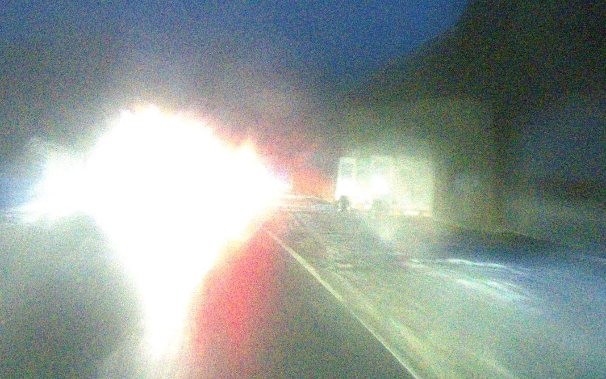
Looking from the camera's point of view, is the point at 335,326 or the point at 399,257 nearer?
the point at 335,326

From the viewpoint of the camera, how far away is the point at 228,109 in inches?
2072

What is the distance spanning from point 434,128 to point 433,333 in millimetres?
21885

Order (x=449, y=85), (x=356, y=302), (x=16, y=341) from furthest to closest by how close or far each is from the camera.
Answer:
(x=449, y=85), (x=356, y=302), (x=16, y=341)

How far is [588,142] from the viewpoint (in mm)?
19489

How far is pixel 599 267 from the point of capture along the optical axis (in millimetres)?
12375

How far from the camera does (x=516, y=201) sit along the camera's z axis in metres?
23.0

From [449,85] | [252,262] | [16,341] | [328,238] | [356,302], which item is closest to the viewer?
[16,341]

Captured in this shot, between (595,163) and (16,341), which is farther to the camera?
(595,163)

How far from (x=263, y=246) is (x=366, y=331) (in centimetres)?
802

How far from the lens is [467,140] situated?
25287 mm

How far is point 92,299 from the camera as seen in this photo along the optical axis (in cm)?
870

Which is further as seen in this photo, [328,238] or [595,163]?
[595,163]

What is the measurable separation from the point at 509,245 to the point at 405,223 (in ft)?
24.3

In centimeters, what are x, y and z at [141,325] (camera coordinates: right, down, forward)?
(-164, 132, 730)

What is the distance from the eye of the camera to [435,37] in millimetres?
26071

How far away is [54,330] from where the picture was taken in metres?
6.91

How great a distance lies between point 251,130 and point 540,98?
1302 inches

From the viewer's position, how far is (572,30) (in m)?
19.2

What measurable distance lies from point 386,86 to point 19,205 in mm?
16933

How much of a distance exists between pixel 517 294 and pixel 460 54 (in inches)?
718

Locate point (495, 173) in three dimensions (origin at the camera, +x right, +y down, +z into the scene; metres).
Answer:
(6.16, -0.51, 23.55)

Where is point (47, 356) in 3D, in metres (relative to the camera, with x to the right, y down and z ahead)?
(-2.22, 1.38, 6.17)
